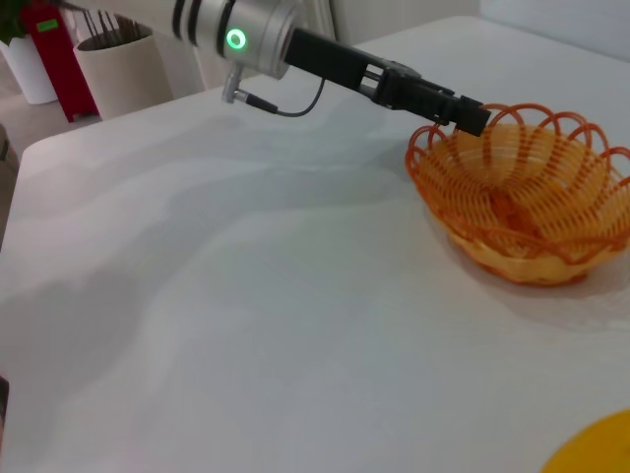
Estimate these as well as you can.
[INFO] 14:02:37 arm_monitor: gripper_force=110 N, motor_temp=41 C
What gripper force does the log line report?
110 N
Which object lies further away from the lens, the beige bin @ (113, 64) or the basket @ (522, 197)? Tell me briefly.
The beige bin is further away.
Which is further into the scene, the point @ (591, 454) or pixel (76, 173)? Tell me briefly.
Pixel (76, 173).
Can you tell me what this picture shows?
A robot arm with a black gripper reaches over a white table toward an orange woven basket, with part of a yellow object in the corner and pots in the background.
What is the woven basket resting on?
The woven basket is resting on a white table.
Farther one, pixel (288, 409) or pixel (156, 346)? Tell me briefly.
Pixel (156, 346), I'd say.
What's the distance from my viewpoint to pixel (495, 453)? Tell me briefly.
Its depth is about 10.1 in.
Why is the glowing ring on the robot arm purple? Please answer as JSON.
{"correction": "The glowing ring on the robot arm is green, not purple."}
